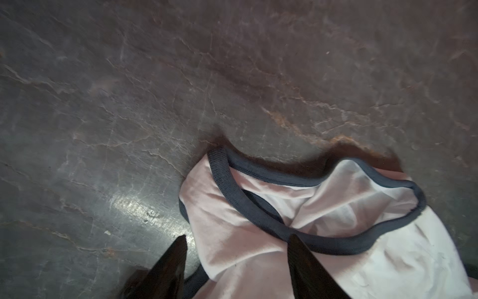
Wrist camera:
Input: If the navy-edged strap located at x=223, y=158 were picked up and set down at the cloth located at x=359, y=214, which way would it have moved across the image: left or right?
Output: right
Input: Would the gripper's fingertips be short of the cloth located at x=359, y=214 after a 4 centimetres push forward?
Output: yes
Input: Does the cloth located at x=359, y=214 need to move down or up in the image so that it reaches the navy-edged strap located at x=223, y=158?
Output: up
